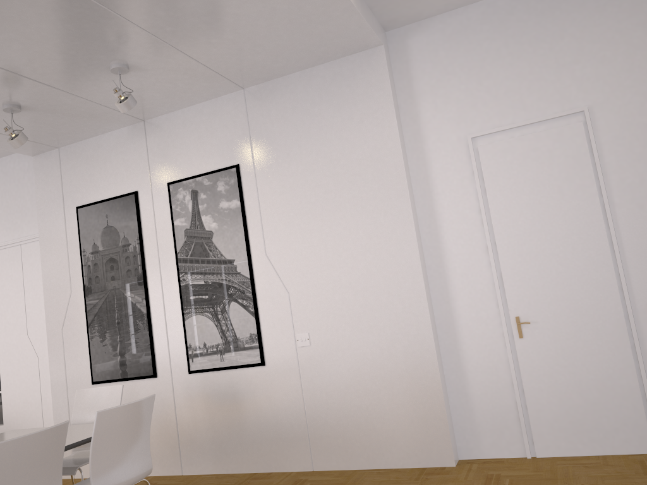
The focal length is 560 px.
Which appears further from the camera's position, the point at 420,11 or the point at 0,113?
the point at 0,113

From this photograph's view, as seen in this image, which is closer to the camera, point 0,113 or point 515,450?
point 515,450

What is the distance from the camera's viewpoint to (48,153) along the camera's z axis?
19.4ft

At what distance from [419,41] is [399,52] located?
7.0 inches

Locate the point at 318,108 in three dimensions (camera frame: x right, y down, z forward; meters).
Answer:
(-0.04, -1.04, 4.75)

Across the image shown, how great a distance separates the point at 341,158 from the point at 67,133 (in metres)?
2.81

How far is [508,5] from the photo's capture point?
4368 mm

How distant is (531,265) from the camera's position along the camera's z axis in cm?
416

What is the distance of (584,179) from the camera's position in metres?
4.06

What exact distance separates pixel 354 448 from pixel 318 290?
50.2 inches

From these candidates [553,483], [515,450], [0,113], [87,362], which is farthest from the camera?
[87,362]

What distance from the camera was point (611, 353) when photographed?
12.9ft

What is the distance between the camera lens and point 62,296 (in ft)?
18.7

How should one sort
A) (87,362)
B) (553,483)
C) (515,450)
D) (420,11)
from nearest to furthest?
(553,483) → (515,450) → (420,11) → (87,362)

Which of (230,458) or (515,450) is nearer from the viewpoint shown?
(515,450)

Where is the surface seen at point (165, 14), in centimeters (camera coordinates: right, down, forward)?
(-103, -141, 366)

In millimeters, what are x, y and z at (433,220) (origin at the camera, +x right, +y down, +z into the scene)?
(877, -80, 4480)

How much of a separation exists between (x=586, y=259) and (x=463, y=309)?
949 mm

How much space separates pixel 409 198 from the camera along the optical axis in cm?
440

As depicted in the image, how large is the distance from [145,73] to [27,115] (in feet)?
4.24

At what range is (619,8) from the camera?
13.3ft

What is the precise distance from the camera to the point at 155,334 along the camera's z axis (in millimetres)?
5229

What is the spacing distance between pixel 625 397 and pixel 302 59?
3.50 m
